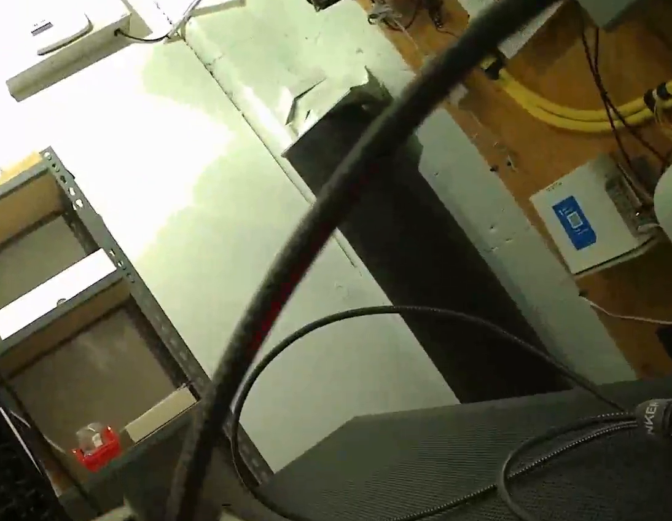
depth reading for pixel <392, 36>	1.56 m
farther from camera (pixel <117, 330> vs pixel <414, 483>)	pixel <117, 330>
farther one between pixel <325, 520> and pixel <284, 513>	pixel <284, 513>
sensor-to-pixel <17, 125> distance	1.75 m
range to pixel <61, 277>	1.38 m
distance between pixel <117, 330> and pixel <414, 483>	1.43 m
